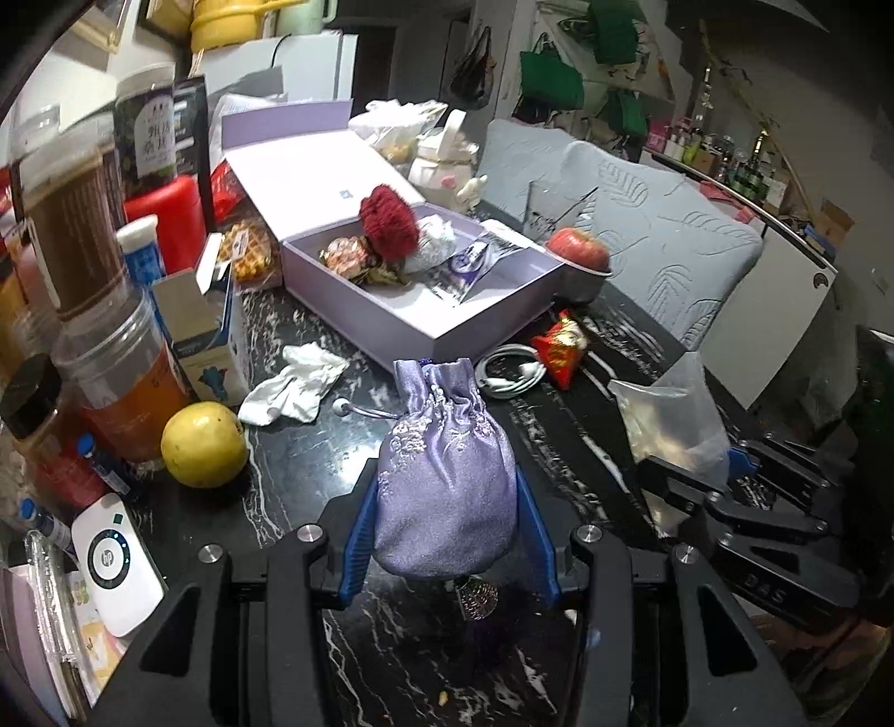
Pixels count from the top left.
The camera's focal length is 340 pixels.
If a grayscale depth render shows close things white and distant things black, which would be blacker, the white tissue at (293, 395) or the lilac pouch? The white tissue.
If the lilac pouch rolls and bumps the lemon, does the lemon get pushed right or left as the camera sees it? Left.
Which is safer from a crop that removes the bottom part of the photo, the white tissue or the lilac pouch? The white tissue.
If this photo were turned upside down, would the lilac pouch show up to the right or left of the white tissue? Left.
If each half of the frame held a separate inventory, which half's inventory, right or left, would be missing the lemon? Right.
